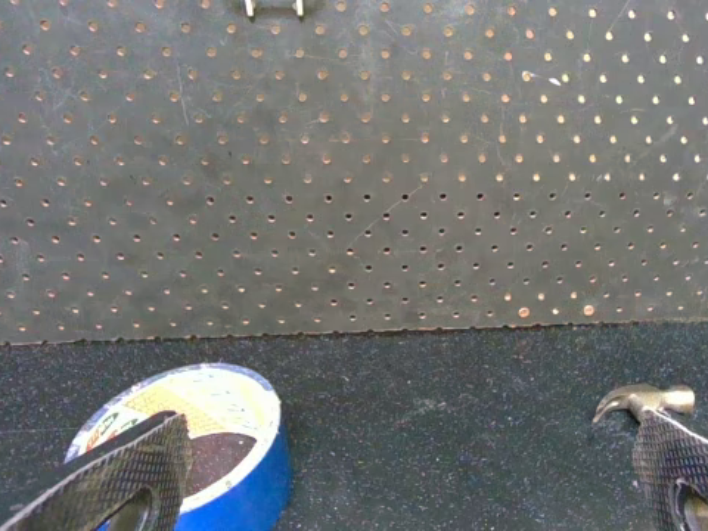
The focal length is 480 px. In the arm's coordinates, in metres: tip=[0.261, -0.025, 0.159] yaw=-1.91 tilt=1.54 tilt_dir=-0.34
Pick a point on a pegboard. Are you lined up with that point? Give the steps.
Pegboard: at (418, 192)
Going straight down, the gripper lands: below the image
Offset right in the image ≈ -0.001 m
Offset up in the image ≈ 0.252 m
Image right, in the arm's axes = (cos(yaw), sin(yaw)) = (cos(-1.91), sin(-1.91)) = (-0.333, -0.943)
Image up, in the arm's axes = (-sin(yaw), cos(yaw)) = (0.943, -0.333)
Move = offset right × image right + offset up × image up = -0.001 × (-0.333, -0.943) + 0.252 × (0.943, -0.333) = (0.238, -0.083) m
Goal = tip + move = (0.261, -0.025) + (0.238, -0.083) = (0.499, -0.108) m
Length of the move = √(0.238² + (-0.083)²) = 0.252 m
Lined up (within 0.02 m)? 0.252 ≥ 0.02, so no
